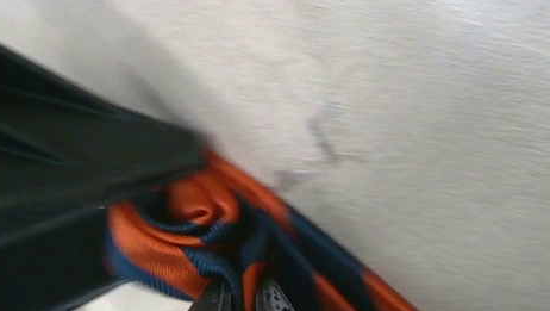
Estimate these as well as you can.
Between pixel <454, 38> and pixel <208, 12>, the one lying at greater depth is pixel <208, 12>.
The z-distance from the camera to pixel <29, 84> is 14.4 centimeters.
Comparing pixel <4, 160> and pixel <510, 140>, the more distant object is pixel <4, 160>.
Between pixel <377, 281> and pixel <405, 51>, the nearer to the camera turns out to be pixel <405, 51>.
